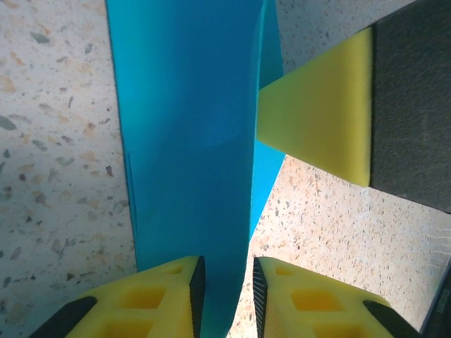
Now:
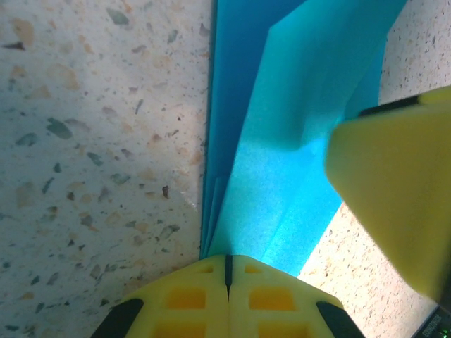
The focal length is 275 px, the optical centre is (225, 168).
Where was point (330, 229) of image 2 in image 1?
[285, 201]
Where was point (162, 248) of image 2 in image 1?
[117, 222]
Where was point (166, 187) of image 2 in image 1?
[109, 167]
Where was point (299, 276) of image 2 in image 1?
[267, 250]
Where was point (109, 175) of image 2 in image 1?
[55, 158]
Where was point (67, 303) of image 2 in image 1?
[33, 277]
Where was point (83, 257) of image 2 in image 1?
[42, 232]
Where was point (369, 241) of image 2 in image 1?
[333, 212]
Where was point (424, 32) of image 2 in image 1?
[315, 29]
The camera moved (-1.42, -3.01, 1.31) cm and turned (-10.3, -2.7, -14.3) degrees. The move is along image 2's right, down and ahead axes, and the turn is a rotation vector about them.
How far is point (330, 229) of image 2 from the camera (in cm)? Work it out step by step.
Same point in image 1: (285, 201)
Lens distortion: small
Corrected for the turn = (285, 201) rotated by (10.3, 2.7, 14.3) degrees = (294, 167)
Disparity in y = 167 - 229 = -62 px
Pixels from centre = 167 - 168 = -1 px
Depth = (focal length * move down - pixels from centre * move ahead) / disparity = (275 * (-3.01) - (-1) * 1.31) / (-62) = (-827.75 - (-1.31)) / (-62) = -826.44 / (-62) = 13.3 cm
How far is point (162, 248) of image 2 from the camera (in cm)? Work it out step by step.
Same point in image 1: (117, 222)
Lens distortion: small
Corrected for the turn = (117, 222) rotated by (10.3, 2.7, 14.3) degrees = (129, 146)
Disparity in y = 146 - 248 = -102 px
Pixels from centre = 146 - 168 = -22 px
Depth = (focal length * move down - pixels from centre * move ahead) / disparity = (275 * (-3.01) - (-22) * 1.31) / (-102) = (-827.75 - (-28.82)) / (-102) = -798.93 / (-102) = 7.8 cm
